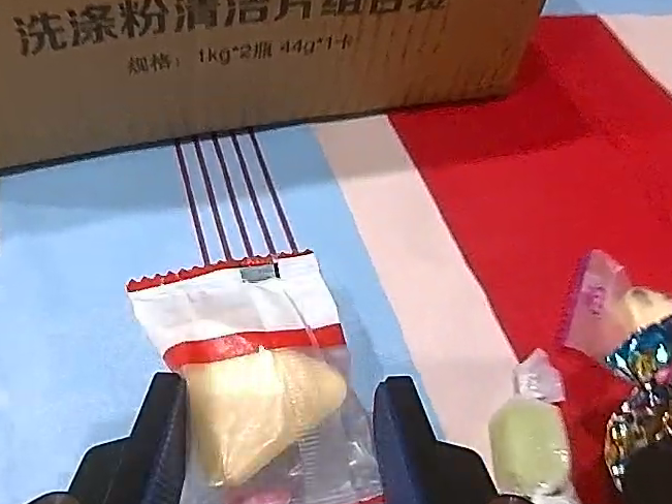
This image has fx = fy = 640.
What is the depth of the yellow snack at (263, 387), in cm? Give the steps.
Actual span: about 2.1 cm
Edges: (256, 351), (278, 454)
Span in pixels = sqrt((278 - 256)^2 + (454 - 351)^2) = 105 px
Depth = focal length * actual span / span in pixels = 640 * 2.1 / 105 = 12.8 cm
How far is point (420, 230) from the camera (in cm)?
20.3
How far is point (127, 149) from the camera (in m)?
0.215
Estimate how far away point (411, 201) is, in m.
0.210
